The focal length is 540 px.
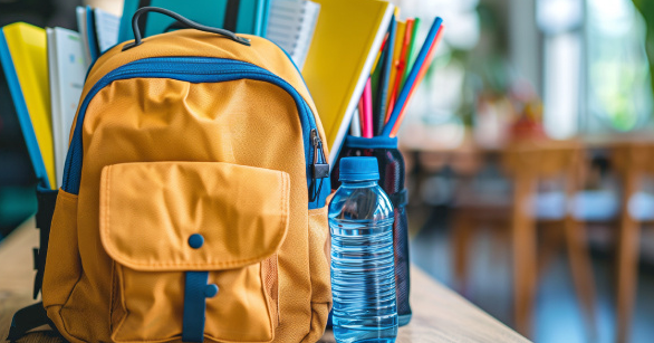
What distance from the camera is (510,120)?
289cm

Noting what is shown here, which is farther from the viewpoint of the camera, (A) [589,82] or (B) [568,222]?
(A) [589,82]

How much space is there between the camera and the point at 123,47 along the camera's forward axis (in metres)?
0.62

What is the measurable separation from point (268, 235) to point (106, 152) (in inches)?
7.5

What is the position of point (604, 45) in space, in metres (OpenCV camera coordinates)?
(1.97, -0.89, 3.84)

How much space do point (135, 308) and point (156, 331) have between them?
0.03m

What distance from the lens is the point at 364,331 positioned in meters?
0.60

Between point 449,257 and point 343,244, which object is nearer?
point 343,244

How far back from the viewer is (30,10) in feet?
9.85

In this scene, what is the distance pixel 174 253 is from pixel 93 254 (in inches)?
3.8

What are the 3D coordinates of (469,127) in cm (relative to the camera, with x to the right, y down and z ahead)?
(136, -41, 518)

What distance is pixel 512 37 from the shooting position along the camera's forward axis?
16.2 ft

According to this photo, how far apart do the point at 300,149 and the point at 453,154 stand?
2.41 metres

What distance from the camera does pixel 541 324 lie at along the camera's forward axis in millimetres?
2440

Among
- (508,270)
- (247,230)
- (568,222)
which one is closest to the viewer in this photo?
(247,230)

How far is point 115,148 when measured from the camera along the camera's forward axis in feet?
1.85

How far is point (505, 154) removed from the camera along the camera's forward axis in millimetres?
2568

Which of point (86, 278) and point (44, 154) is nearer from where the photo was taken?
point (86, 278)

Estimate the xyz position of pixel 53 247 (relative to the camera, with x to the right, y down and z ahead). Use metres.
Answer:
(-0.29, 0.08, 0.59)

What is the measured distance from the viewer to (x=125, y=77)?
1.87ft

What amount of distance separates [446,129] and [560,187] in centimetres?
257

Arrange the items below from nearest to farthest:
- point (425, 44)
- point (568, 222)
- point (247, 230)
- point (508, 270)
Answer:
point (247, 230)
point (425, 44)
point (568, 222)
point (508, 270)

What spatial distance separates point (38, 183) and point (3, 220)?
2.23 m
